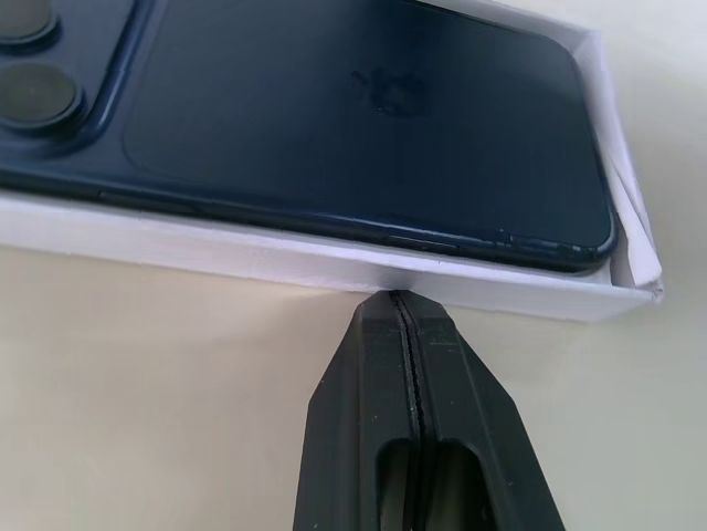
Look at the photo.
Q: Is the surface at [597, 37] located more distant from the camera compared to the surface at [164, 207]? Reply YES or NO.
A: YES
Q: Are the camera and the surface at [421, 242] separated by more than 0.04 m? Reply YES or NO.
A: YES
Q: is the surface at [363, 360] nearer to camera compared to the surface at [64, 19]
Reply YES or NO.
A: YES
Q: Need depth of the surface at [12, 461] from the camera. [metres] Round it.
A: 0.08 m
